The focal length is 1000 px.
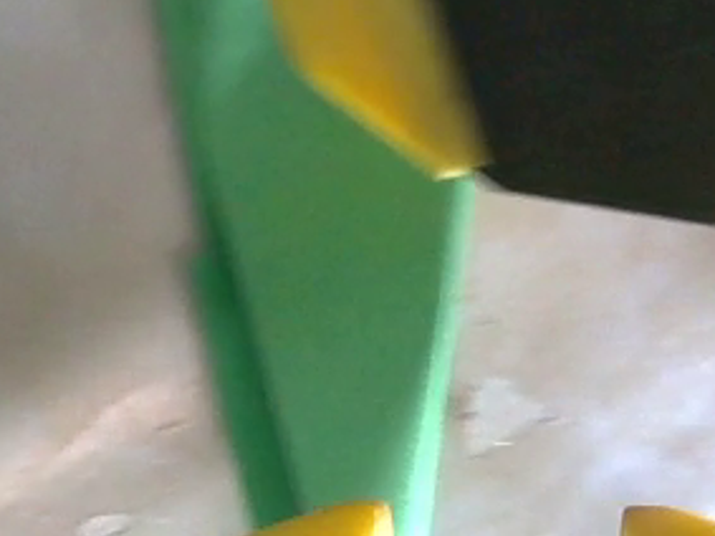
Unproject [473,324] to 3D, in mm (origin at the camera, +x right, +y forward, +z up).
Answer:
(19, 159, -9)

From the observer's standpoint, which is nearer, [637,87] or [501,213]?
[637,87]

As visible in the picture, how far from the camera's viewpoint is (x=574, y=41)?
0.09 m

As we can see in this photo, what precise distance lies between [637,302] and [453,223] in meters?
0.04

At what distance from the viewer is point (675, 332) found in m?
0.18

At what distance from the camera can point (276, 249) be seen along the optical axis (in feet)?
0.46

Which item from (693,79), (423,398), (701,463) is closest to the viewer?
(693,79)

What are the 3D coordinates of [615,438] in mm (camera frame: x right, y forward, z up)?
(47, 180, -31)

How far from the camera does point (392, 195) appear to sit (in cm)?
14.7

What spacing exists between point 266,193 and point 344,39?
0.04 metres

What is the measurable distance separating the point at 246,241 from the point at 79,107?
0.03 m

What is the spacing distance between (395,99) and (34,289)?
0.05m

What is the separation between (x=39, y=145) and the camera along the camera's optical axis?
4.84 inches

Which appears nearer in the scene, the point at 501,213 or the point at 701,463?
the point at 501,213

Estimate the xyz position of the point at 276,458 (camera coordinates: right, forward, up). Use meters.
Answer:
(-0.011, 0.147, -0.027)

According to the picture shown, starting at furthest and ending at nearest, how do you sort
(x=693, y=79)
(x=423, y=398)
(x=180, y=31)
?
(x=423, y=398) → (x=180, y=31) → (x=693, y=79)

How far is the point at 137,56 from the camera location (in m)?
0.13

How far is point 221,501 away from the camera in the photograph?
0.475ft

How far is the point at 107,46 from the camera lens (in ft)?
0.41

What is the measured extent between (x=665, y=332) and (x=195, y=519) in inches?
3.55

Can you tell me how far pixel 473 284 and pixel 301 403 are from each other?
0.03 m

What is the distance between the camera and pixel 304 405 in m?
0.15

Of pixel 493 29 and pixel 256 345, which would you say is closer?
pixel 493 29
